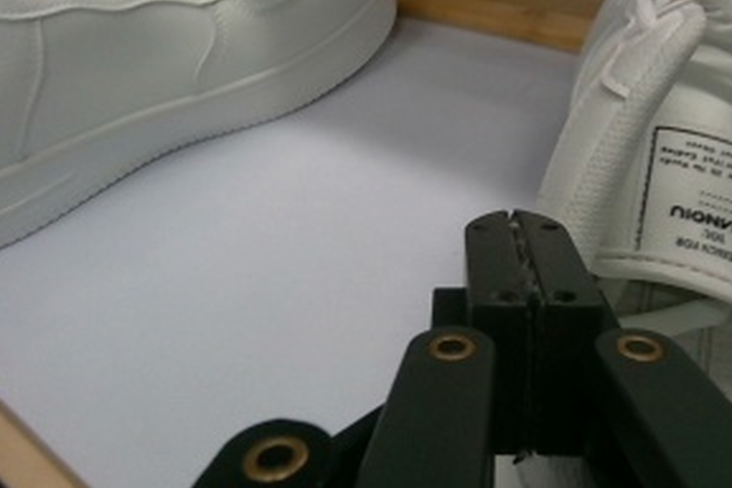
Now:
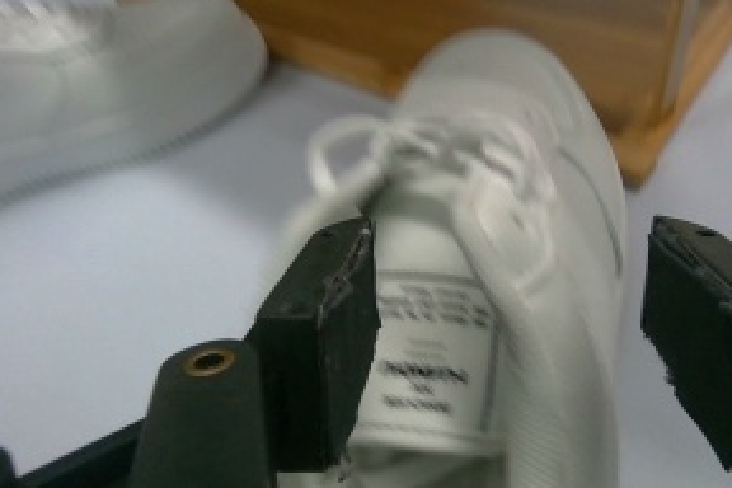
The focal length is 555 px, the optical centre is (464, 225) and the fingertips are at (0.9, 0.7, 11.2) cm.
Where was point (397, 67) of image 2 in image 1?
[536, 9]
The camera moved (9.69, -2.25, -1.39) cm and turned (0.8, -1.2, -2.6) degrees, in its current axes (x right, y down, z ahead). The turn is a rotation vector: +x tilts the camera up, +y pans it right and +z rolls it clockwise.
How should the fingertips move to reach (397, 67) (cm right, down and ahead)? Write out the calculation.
Match in image 1: (536, 9)
Lens distortion: small
Corrected for the turn = (536, 9) rotated by (-0.8, 1.2, 2.6) degrees = (557, 21)
Disparity in x = 557 - 397 = 160 px
Pixels from centre = 557 - 464 = 93 px
Depth = (focal length * move right - pixels from centre * move ahead) / disparity = (555 * 9.69 - 93 * (-1.39)) / 160 = (5377.95 - (-129.27)) / 160 = 5507.22 / 160 = 34.4 cm
Right of the camera = (x - centre x) * depth / focal length = (397 - 464) * 34.4 / 555 = -4.2 cm
Down from the camera = (y - centre y) * depth / focal length = (67 - 225) * 34.4 / 555 = -9.8 cm
Offset = (right, down, depth) - fingertips = (-4.2, -9.8, 34.4) - (0.9, 0.7, 11.2) = (-5.1, -10.5, 23.2) cm
Between the fingers? no
